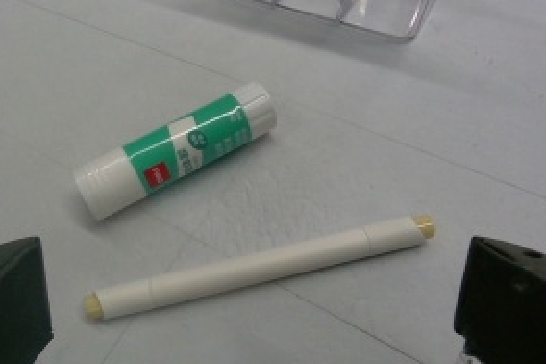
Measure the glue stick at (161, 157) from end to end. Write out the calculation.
True size ≈ 9.7 cm
Endpoints: (82, 197), (271, 102)
Size in pixels = √((271 - 82)² + (197 - 102)²) = 212 px
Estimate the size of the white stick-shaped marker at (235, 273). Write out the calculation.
True size ≈ 14.8 cm
Endpoints: (85, 309), (432, 226)
Size in pixels = √((432 - 85)² + (309 - 226)²) = 357 px
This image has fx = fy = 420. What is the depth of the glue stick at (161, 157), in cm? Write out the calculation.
Depth = focal length × true size / size in pixels = 420 × 9.7 / 212 = 19.2 cm
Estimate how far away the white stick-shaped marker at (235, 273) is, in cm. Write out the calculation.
Depth = focal length × true size / size in pixels = 420 × 14.8 / 357 = 17.4 cm
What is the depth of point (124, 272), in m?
0.189
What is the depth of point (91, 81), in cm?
24.7
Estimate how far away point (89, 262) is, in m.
0.194
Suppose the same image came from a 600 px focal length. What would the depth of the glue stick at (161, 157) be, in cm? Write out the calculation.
Depth = focal length × true size / size in pixels = 600 × 9.7 / 212 = 27.5 cm
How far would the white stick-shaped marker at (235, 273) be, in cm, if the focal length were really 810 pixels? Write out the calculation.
Depth = focal length × true size / size in pixels = 810 × 14.8 / 357 = 33.6 cm
